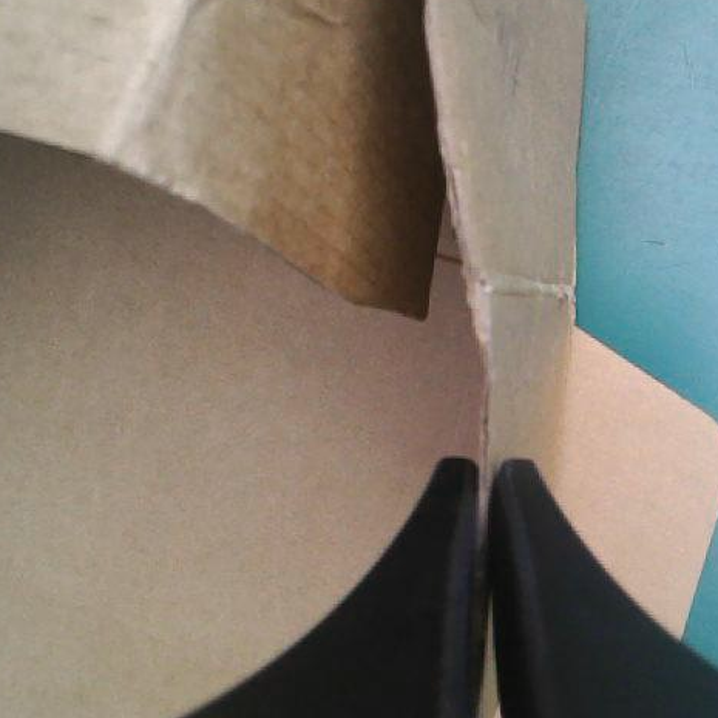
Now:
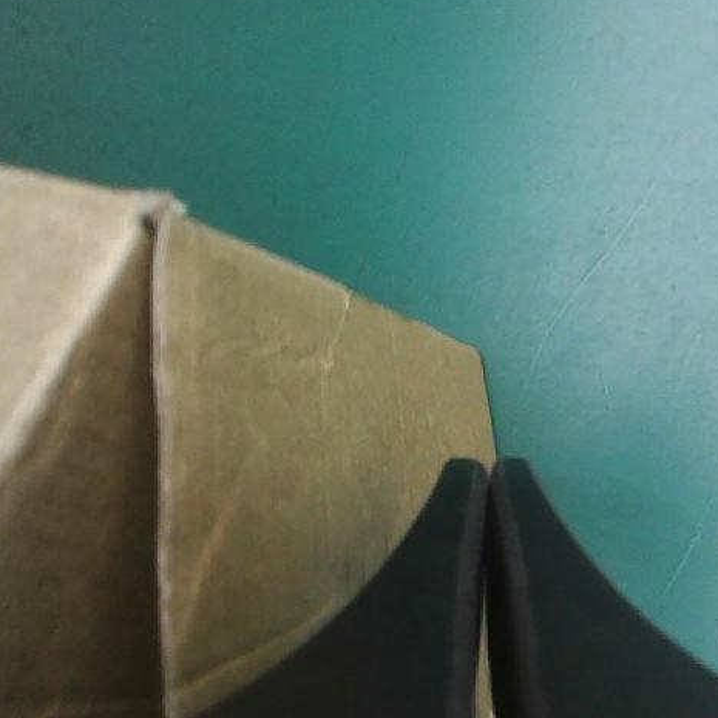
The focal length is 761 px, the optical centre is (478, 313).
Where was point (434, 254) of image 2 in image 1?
out of view
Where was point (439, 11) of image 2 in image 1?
out of view
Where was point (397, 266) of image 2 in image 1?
out of view
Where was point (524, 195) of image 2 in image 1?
out of view
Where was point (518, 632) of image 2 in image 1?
on the gripper
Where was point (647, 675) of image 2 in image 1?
on the gripper
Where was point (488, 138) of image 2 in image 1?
out of view
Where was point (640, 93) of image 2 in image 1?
out of view
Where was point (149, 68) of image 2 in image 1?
out of view
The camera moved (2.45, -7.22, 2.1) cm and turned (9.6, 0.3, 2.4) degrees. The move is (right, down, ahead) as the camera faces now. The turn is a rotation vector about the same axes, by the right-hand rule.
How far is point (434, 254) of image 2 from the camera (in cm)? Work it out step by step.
Match in image 1: out of view, so can't triangulate
Estimated depth: about 28.0 cm
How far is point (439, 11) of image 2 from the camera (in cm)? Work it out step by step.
Match in image 1: out of view, so can't triangulate
Estimated depth: about 29.3 cm
